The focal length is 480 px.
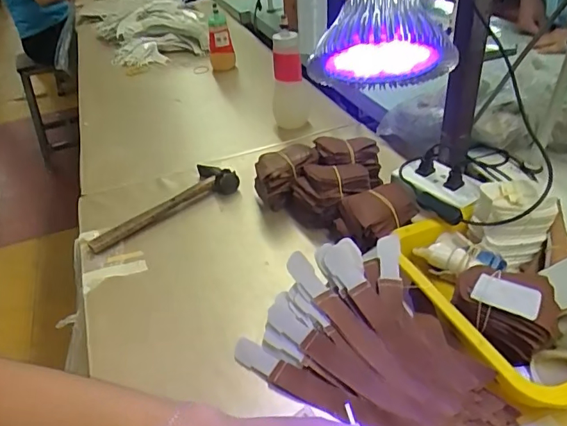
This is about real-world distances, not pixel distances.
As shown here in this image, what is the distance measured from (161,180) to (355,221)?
0.352 meters

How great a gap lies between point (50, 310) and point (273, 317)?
149.5 centimetres

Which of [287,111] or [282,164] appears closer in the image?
[282,164]

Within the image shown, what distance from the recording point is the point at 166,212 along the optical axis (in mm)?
726

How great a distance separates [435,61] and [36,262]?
178.9cm

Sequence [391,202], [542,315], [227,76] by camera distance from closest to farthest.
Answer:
[542,315]
[391,202]
[227,76]

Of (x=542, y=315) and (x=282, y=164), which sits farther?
(x=282, y=164)

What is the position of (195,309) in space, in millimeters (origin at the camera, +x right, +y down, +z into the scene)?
(-105, 115, 573)

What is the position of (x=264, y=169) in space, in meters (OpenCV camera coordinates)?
(-0.027, -0.061, 0.686)

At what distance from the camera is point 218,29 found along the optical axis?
114.6cm

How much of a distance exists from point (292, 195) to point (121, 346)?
0.299 metres

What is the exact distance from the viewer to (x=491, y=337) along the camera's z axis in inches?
18.84

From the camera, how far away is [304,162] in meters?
0.700

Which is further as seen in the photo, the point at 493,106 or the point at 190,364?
the point at 493,106

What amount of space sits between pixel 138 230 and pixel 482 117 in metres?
0.528

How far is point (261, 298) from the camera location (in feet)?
1.895

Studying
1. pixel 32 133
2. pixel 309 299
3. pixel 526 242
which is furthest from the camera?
pixel 32 133

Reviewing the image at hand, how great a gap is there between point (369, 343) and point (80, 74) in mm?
1557

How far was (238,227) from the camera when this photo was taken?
0.693 meters

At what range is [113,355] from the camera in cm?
53.9

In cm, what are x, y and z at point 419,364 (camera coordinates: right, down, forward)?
(12.5, 14.0, 45.4)

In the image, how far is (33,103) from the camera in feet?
8.441

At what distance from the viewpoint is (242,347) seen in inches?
20.15
